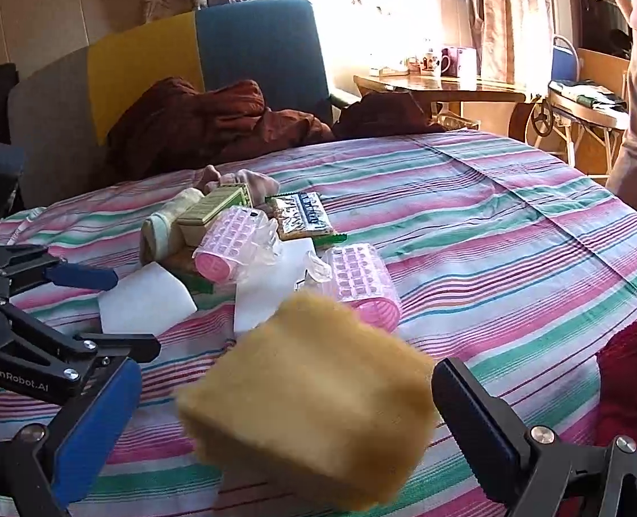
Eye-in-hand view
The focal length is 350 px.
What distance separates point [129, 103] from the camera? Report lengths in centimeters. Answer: Approximately 87.4 cm.
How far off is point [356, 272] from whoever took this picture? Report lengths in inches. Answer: Approximately 8.3 in.
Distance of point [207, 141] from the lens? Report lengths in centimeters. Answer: Approximately 47.5 cm.
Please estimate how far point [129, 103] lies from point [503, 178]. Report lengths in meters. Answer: Approximately 1.008 m.
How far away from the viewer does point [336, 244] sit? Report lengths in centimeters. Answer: Approximately 30.8 cm.
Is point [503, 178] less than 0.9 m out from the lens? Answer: Yes.
